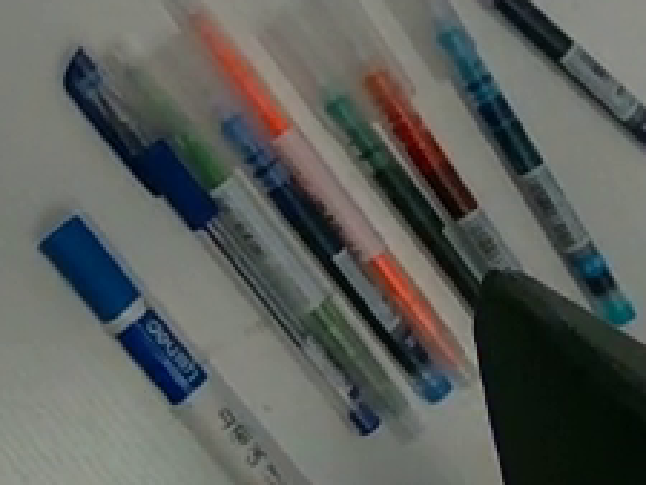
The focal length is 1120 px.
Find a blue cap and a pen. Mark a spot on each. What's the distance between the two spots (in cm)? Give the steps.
Blue cap: pixel (90, 268), depth ≈ 33.6 cm
Pen: pixel (248, 259), depth ≈ 34.6 cm
Gap in the image plane ≈ 4.8 cm
Depth gap = 34.6 − 33.6 = 1.0 cm
Total distance = √(gap in the image plane² + depth gap²) = √(4.8² + 1.0²) = 4.9 cm
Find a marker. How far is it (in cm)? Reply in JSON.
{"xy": [216, 417], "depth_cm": 34.8}
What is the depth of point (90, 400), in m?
0.344
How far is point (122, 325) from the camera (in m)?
0.340
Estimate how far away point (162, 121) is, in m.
0.344
